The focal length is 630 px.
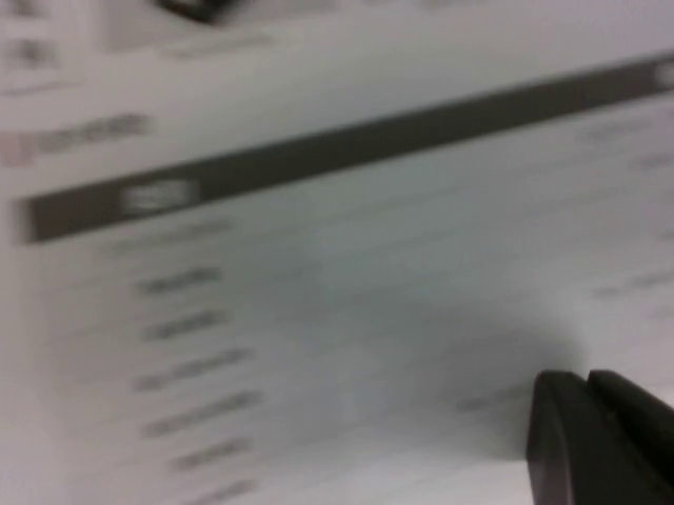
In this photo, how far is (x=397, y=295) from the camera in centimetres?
13.0

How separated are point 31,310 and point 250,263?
4.3 cm

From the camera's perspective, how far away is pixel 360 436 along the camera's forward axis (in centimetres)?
12.9

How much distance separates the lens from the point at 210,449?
12.6 cm

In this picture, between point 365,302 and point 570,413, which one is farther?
point 365,302

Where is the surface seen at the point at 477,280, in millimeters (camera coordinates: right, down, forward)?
(30, 4, 132)

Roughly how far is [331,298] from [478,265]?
0.103 ft

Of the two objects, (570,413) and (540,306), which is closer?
(570,413)

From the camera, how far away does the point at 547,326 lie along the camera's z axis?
0.435 ft

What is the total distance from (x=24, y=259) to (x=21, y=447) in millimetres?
37

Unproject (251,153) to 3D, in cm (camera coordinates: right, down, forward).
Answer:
(-1.7, -2.2, 13.0)

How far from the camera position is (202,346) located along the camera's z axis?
12.7 cm

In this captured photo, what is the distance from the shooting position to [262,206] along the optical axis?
0.424 feet

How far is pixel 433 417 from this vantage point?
0.130 metres

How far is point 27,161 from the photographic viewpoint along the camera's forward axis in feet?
0.415

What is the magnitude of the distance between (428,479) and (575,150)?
0.246 feet

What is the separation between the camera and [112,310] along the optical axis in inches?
4.96

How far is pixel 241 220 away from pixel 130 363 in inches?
1.41

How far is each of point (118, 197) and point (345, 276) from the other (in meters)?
0.048

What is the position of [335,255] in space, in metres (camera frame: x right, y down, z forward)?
(0.001, -0.001, 0.130)
